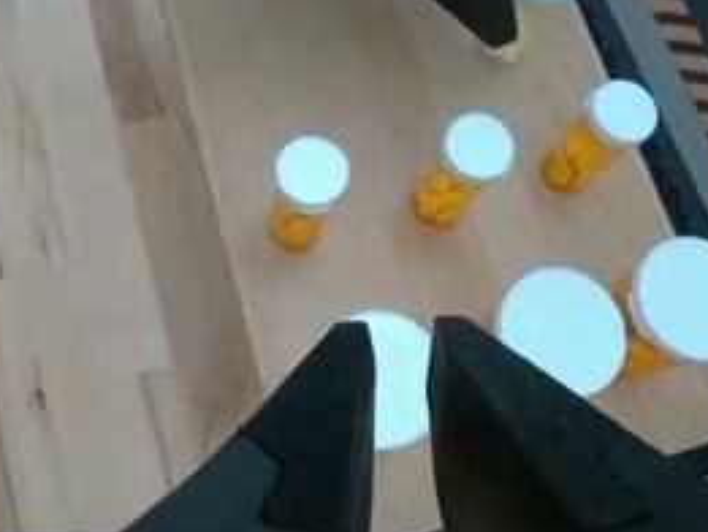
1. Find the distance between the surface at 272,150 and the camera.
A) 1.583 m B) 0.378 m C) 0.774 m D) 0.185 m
B)
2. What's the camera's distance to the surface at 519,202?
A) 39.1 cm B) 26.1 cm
A)
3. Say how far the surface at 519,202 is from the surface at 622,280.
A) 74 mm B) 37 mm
A)
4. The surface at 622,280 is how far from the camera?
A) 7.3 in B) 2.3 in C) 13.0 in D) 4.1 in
C)
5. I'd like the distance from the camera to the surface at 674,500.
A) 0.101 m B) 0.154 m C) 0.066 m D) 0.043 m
C)
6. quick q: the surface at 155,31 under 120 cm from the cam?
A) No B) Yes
B)
